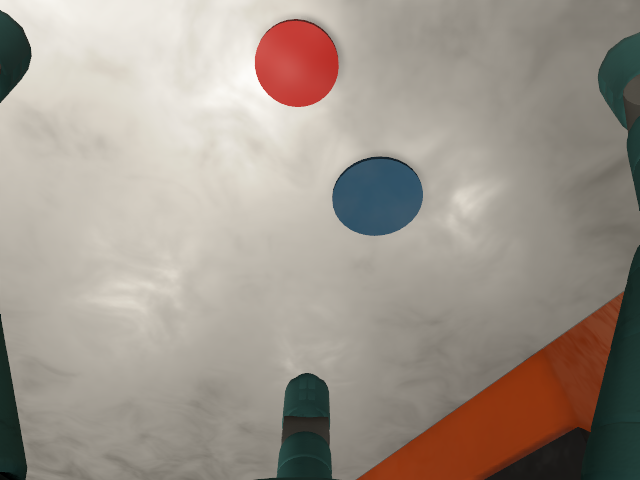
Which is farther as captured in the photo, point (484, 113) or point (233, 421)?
point (233, 421)

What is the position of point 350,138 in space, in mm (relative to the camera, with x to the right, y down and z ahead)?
(22, -73, 333)

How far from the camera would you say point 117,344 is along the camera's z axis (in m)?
0.473

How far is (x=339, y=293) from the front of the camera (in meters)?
0.426

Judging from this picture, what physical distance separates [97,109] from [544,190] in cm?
33.3

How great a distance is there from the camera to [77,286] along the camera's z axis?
425mm

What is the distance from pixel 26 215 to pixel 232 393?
27.9cm

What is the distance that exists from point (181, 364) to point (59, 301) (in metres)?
0.135

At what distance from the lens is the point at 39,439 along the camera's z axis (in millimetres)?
586

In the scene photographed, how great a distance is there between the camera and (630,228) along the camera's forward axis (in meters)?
0.377

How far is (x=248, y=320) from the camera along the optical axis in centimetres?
44.9

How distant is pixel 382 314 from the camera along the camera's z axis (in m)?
0.441

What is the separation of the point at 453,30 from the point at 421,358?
12.53 inches

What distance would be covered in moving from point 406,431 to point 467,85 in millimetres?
422

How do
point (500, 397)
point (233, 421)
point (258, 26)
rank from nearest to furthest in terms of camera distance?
point (258, 26) < point (233, 421) < point (500, 397)

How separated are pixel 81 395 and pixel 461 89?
1.668ft

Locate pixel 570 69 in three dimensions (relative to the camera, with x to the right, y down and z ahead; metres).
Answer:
(0.163, -0.111, 0.301)

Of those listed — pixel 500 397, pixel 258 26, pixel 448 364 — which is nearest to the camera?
pixel 258 26

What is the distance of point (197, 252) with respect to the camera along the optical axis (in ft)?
1.307

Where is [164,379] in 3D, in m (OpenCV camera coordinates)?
(-0.170, 0.153, 0.507)

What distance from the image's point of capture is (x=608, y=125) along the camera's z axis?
32.4cm

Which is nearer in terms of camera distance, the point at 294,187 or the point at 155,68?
the point at 155,68

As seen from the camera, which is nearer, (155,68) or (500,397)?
(155,68)
